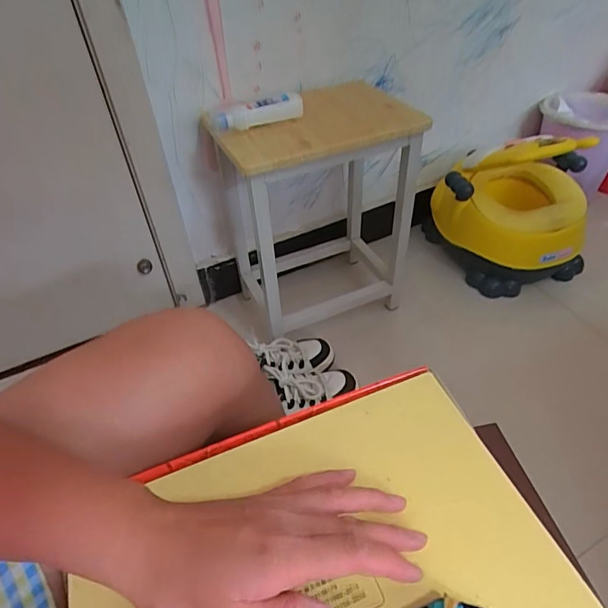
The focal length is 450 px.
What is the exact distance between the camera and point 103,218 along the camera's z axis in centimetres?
94.9

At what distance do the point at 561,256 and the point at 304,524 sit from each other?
96.7cm

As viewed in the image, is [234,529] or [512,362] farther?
[512,362]

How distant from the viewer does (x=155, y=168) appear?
3.133ft

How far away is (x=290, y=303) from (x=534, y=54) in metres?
0.838

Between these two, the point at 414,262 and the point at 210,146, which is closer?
the point at 210,146

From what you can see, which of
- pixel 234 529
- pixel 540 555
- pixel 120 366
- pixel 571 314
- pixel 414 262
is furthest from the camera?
pixel 414 262

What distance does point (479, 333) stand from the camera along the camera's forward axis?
1.127 meters

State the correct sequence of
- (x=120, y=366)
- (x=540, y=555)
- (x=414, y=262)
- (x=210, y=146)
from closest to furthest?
(x=540, y=555) → (x=120, y=366) → (x=210, y=146) → (x=414, y=262)

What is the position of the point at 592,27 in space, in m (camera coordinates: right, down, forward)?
(0.713, -0.685, 1.122)

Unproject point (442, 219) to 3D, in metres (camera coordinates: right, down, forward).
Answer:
(0.334, -0.204, 1.097)

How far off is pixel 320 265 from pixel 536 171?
554 mm

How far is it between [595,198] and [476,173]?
61.2 centimetres

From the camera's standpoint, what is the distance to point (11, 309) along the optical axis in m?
0.917

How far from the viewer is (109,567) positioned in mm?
232

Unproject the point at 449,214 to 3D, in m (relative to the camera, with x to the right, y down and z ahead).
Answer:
(0.345, -0.213, 1.077)

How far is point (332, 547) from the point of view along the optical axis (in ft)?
0.776

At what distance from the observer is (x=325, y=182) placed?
1040mm

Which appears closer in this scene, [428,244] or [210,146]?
[210,146]

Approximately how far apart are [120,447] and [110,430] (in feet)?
0.050

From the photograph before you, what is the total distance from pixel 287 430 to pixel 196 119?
0.656 m

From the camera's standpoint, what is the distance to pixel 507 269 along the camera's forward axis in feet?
3.467

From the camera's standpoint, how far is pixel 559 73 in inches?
45.54
